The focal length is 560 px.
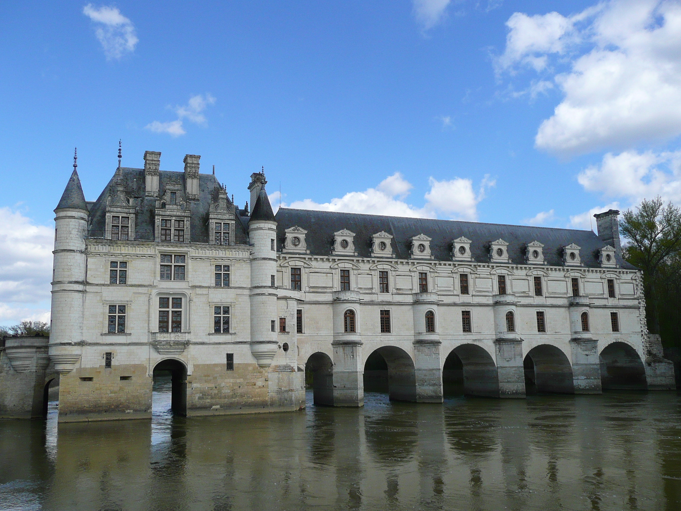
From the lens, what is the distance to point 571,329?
47.4m

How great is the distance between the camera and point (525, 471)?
706 inches

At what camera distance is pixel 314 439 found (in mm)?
24868

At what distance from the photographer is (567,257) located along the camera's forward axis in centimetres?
4915

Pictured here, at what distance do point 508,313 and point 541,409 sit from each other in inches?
382

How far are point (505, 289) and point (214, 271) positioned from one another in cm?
2430

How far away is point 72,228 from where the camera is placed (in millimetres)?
31645

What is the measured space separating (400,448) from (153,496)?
10601 mm

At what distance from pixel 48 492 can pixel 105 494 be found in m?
1.93

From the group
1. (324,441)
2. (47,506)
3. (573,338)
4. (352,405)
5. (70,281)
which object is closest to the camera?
(47,506)

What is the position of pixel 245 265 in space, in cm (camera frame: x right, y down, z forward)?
(-605, 63, 3536)

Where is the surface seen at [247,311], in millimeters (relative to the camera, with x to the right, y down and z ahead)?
(-5873, 3520, 34923)

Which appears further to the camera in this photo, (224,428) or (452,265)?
(452,265)

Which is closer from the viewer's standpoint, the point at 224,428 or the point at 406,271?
the point at 224,428

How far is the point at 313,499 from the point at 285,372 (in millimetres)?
20619

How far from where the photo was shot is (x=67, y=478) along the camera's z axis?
17.7 m

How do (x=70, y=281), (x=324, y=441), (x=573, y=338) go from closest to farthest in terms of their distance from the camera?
(x=324, y=441) < (x=70, y=281) < (x=573, y=338)

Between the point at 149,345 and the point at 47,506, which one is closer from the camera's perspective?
the point at 47,506

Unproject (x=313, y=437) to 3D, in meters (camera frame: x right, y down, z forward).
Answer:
(-1.22, 8.32, 25.40)

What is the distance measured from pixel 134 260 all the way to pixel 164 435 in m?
11.4

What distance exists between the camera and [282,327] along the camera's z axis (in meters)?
37.1

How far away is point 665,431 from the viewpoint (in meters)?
26.5

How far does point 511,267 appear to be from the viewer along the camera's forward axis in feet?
152
